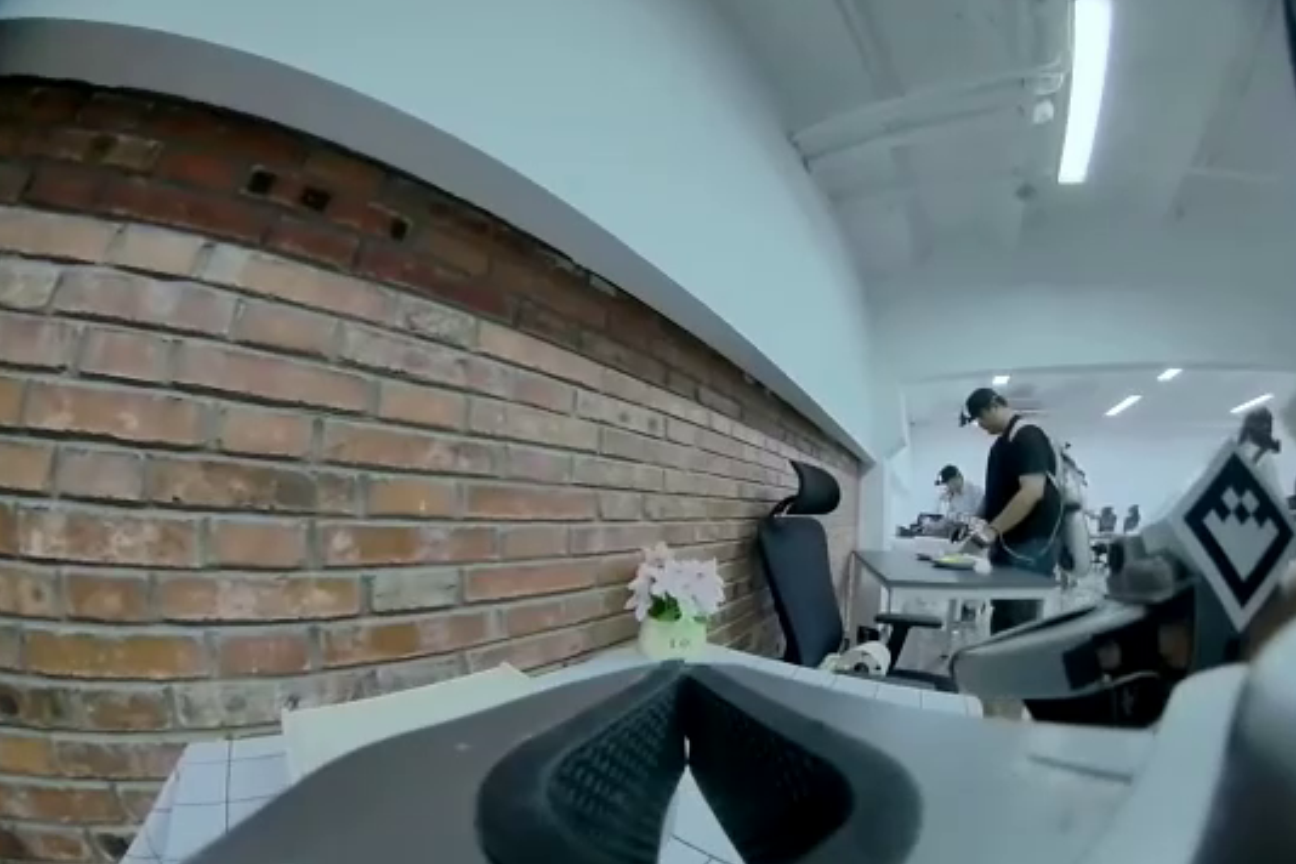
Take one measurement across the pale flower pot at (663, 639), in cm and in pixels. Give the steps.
Physical span: about 11.9 cm
Edge pixels: (639, 639), (705, 639)
Span in the image = 705 - 639 = 66 px
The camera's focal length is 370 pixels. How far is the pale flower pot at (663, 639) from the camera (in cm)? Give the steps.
Distance = focal length * physical span / span in the image = 370 * 11.9 / 66 = 66.7 cm
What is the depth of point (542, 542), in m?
0.556
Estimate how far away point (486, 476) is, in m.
0.486
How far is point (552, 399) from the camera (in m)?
0.574
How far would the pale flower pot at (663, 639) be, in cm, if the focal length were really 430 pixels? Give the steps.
Distance = focal length * physical span / span in the image = 430 * 11.9 / 66 = 77.5 cm
